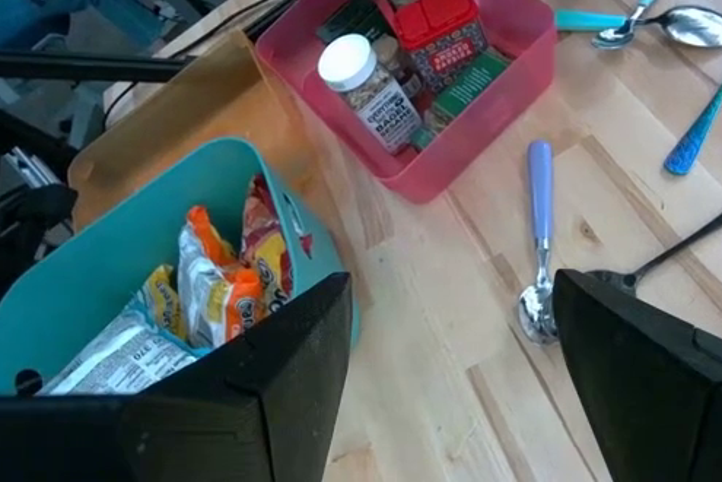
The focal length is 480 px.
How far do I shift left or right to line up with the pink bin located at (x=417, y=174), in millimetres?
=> 10 mm to the left
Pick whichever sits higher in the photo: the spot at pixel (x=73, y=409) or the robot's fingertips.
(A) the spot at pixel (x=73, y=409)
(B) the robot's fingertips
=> (B)
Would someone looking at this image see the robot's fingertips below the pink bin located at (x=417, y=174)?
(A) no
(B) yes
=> (B)
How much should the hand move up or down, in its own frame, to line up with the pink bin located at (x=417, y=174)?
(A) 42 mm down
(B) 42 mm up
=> (A)
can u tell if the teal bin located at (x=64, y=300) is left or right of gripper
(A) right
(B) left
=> (B)
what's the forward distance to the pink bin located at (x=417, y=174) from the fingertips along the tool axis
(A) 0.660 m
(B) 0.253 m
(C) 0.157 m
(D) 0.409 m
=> (B)
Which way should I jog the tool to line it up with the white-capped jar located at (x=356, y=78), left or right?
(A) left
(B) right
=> (A)
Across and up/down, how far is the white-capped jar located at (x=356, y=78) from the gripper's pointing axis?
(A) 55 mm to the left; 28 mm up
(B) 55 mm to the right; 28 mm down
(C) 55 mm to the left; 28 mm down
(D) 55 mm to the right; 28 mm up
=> (A)
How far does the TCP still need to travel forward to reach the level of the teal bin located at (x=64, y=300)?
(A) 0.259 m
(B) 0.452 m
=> (A)
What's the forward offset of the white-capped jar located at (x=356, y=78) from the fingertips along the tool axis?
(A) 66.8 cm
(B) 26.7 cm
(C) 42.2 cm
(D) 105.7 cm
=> (B)
